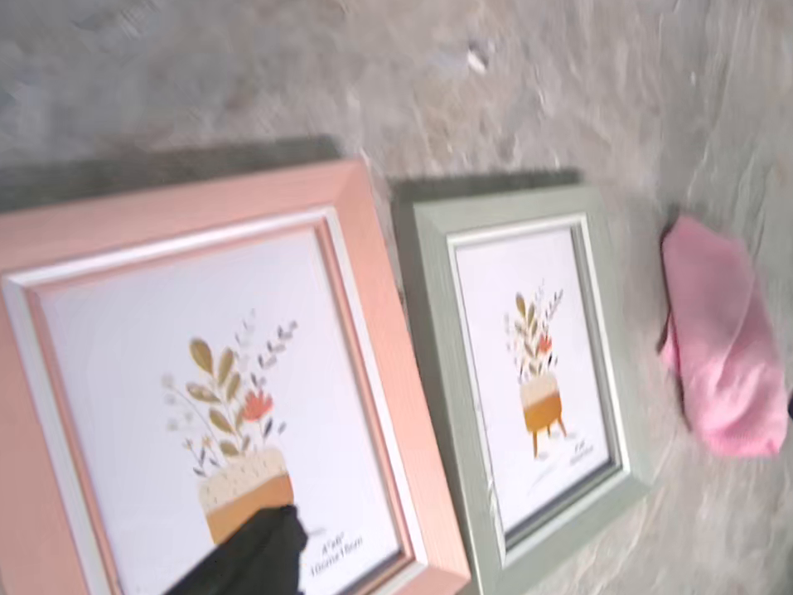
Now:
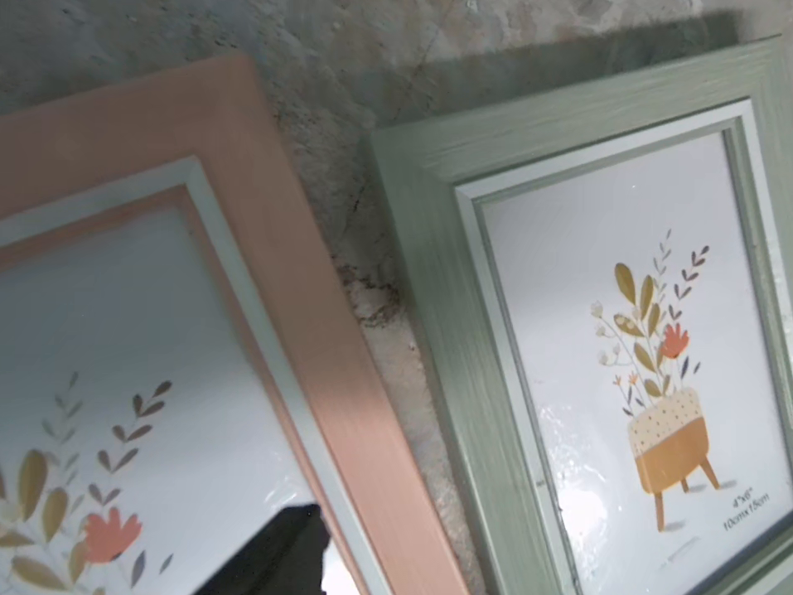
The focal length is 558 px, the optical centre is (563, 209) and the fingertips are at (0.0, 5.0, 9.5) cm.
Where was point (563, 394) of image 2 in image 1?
[488, 363]
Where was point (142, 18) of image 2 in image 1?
[297, 134]
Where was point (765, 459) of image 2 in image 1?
[592, 425]
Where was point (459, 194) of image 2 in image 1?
[448, 241]
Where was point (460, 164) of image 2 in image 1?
[449, 225]
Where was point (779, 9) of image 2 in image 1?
[598, 170]
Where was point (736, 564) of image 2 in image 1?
[574, 487]
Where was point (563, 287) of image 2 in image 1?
[490, 301]
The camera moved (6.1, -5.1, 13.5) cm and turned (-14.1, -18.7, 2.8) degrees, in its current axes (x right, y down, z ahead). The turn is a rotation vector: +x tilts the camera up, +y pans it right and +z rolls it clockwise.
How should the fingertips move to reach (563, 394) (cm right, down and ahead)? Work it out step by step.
Same point in image 1: (488, 363)
Lens distortion: small
Corrected for the turn = (488, 363) rotated by (14.1, 18.7, -2.8) degrees = (676, 221)
Disparity in y = 221 − 394 = -173 px
Pixels from centre = 221 − 209 = 12 px
Depth = (focal length × move down − pixels from centre × move ahead) ÷ disparity = (558 × (-5.1) − 12 × 13.5) ÷ (-173) = (-2845.8 − 162) ÷ (-173) = -3007.8 ÷ (-173) = 17.4 cm
Right of the camera ≈ 0.0 cm
Down from the camera ≈ 5.4 cm
From the fingertips = (right, down, depth) − fingertips = (0.0, 5.4, 17.4) − (0.0, 5.0, 9.5) = (0.0, 0.4, 7.9) cm
Is that point where the fingertips would close? no
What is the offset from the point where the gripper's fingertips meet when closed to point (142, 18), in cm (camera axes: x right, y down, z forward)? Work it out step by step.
Same point in image 1: (297, 134)
Lens distortion: small
Corrected for the turn = (297, 134) rotated by (14.1, 18.7, -2.8) degrees = (482, 9)
Disparity in x = 482 − 142 = 340 px
Pixels from centre = 482 − 563 = -81 px
Depth = (focal length × move right − pixels from centre × move ahead) ÷ disparity = (558 × 6.1 − (-81) × 13.5) ÷ 340 = (3403.8 − (-1093.5)) ÷ 340 = 4497.3 ÷ 340 = 13.2 cm
Right of the camera ≈ -10.0 cm
Down from the camera ≈ -4.2 cm
From the fingertips = (right, down, depth) − fingertips = (-10.0, -4.2, 13.2) − (0.0, 5.0, 9.5) = (-10.0, -9.2, 3.7) cm
Is that point where the fingertips would close? no
